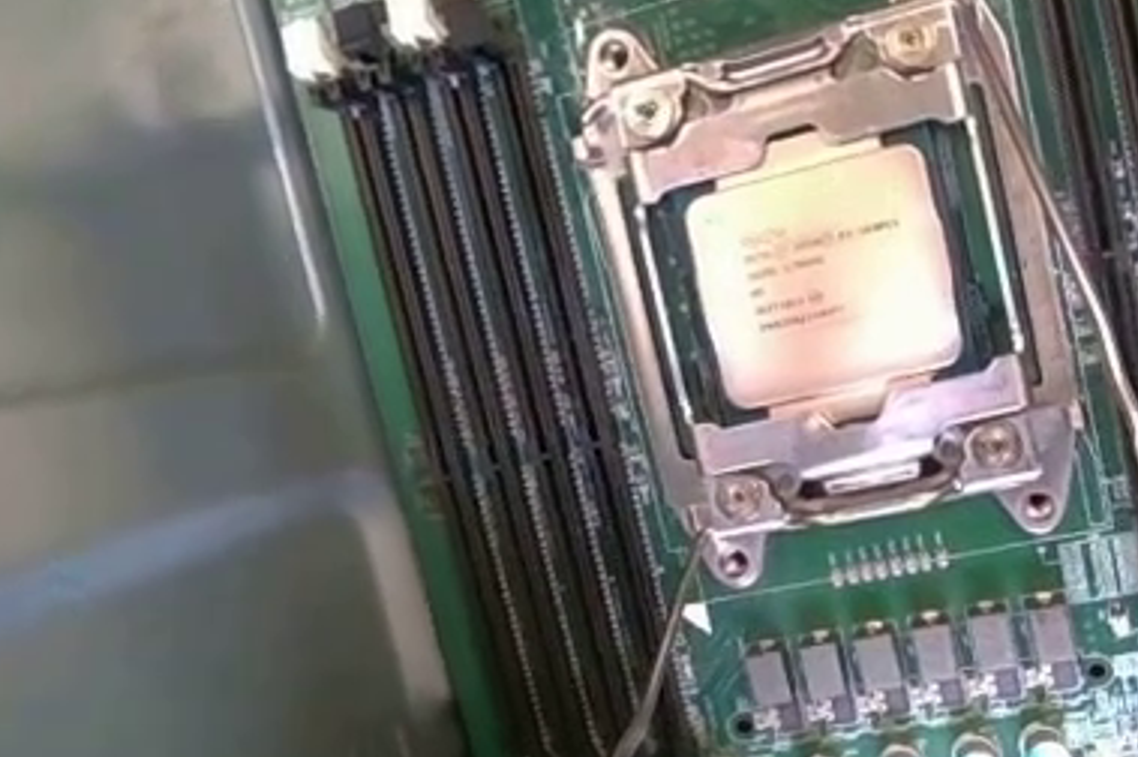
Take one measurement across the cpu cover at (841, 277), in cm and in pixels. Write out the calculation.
True size ≈ 7.9 cm
Opposite edges: (629, 341), (1060, 213)
Size in the image = √((1060 - 629)² + (341 - 213)²) = 450 px
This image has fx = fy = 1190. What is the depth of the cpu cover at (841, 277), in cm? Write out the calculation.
Distance from the camera = focal length · true size / size in the image = 1190 · 7.9 / 450 = 20.9 cm
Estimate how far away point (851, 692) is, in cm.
22.0
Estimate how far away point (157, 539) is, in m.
0.170
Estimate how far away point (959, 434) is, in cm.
20.5
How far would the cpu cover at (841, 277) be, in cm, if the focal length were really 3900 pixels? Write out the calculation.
Distance from the camera = focal length · true size / size in the image = 3900 · 7.9 / 450 = 68.5 cm
